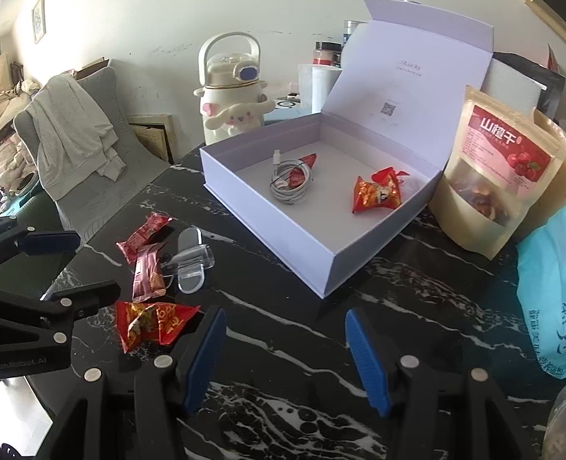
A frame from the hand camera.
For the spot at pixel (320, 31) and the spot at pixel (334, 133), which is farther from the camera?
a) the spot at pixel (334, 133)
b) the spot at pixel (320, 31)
b) the spot at pixel (320, 31)
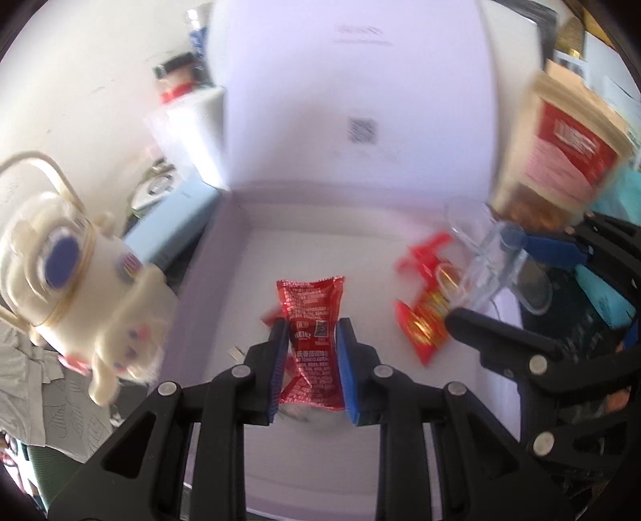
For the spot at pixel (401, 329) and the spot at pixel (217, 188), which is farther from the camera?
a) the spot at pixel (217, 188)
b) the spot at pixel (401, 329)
a) the spot at pixel (217, 188)
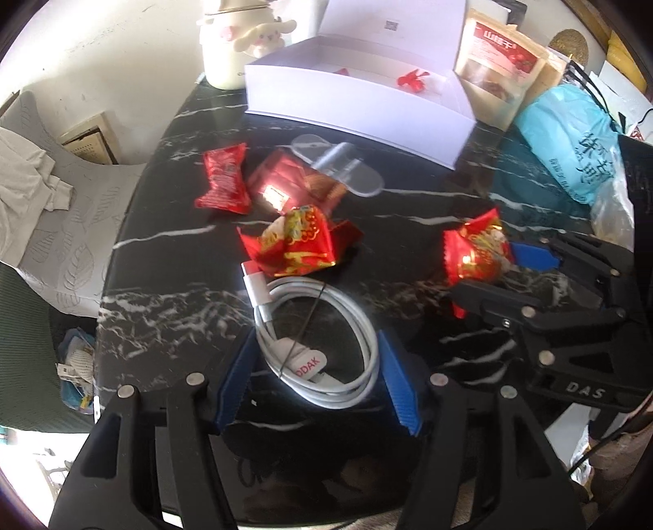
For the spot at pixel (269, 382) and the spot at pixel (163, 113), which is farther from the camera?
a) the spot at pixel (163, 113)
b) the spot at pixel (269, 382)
a) the spot at pixel (163, 113)
